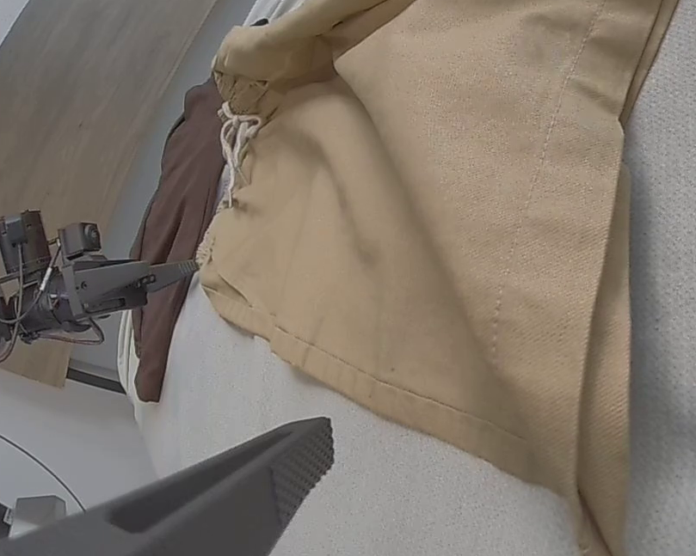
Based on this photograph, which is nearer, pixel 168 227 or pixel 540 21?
pixel 540 21

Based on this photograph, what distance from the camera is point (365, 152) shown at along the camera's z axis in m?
0.23

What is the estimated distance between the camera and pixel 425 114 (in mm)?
120

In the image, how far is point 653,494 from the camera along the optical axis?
3.13 inches

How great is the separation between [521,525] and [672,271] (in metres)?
0.08

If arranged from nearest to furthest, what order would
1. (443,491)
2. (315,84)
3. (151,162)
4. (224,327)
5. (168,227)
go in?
(443,491), (315,84), (224,327), (168,227), (151,162)

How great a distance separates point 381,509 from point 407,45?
0.16 meters

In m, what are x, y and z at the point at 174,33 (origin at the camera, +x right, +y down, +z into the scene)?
(-0.455, -0.548, 1.013)

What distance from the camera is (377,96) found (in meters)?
0.14

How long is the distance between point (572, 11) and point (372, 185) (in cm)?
12.1

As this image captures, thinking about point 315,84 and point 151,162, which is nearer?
point 315,84

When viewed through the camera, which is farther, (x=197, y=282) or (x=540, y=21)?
(x=197, y=282)

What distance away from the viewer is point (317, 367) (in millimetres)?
222

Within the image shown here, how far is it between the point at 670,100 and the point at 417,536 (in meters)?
0.16

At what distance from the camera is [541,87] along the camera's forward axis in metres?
0.10

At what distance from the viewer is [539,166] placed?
0.315ft

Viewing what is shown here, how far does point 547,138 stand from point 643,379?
64mm

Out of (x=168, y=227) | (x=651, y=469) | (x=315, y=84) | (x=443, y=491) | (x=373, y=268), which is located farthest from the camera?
(x=168, y=227)

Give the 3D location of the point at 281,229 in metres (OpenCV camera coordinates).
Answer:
(-0.046, -0.032, 0.319)

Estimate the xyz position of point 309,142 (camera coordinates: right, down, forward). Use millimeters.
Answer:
(-29, -88, 301)

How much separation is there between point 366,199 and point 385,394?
0.292 feet

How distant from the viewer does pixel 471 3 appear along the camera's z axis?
130 millimetres

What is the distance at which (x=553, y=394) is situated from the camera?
0.08 meters
